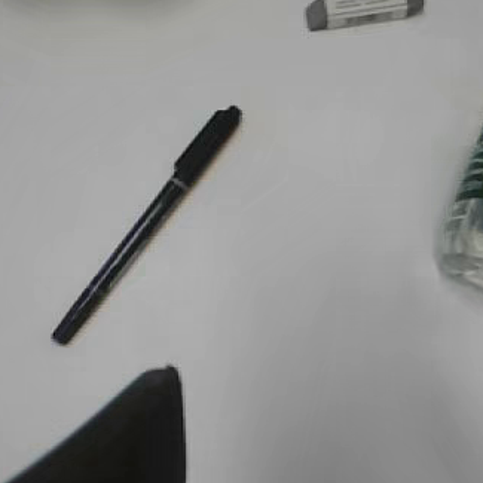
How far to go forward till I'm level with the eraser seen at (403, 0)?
31.7 centimetres

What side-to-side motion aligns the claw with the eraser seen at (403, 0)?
3.2 centimetres to the right

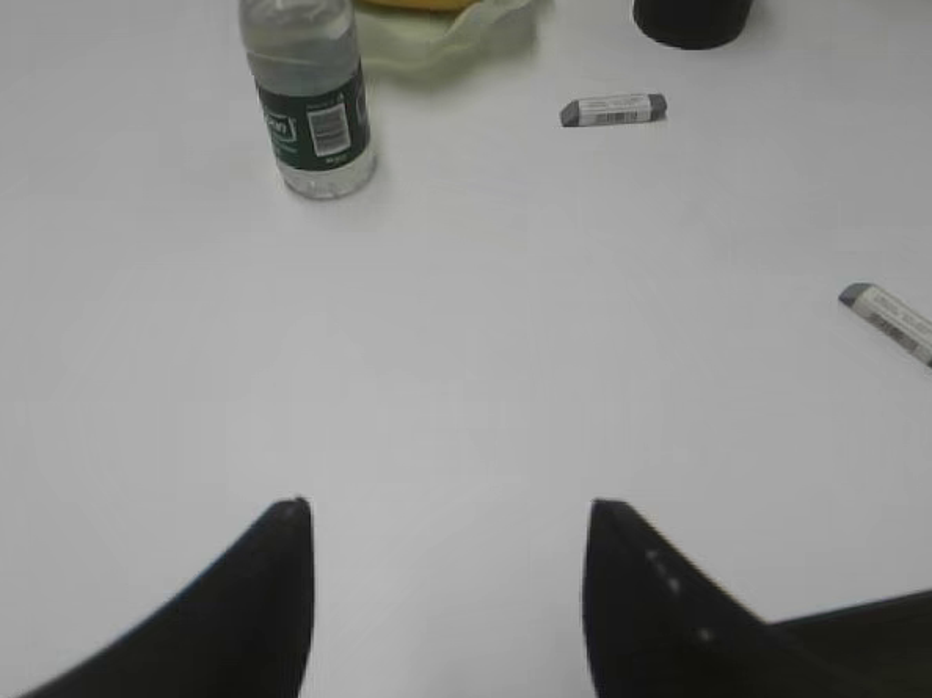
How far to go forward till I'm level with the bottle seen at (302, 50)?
31.8 centimetres

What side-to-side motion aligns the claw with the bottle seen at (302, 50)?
7.0 centimetres to the left

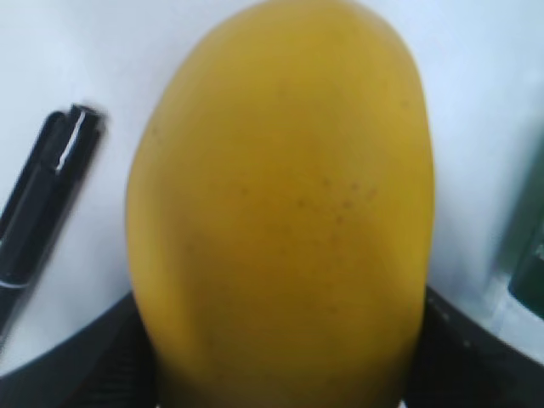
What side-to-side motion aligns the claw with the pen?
6.0 centimetres to the left

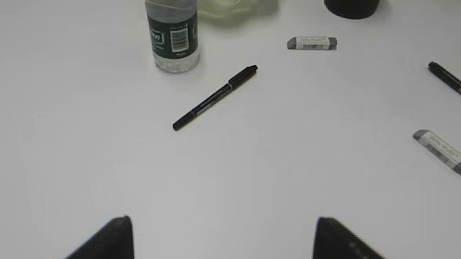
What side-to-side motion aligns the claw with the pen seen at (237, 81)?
2.4 centimetres to the right

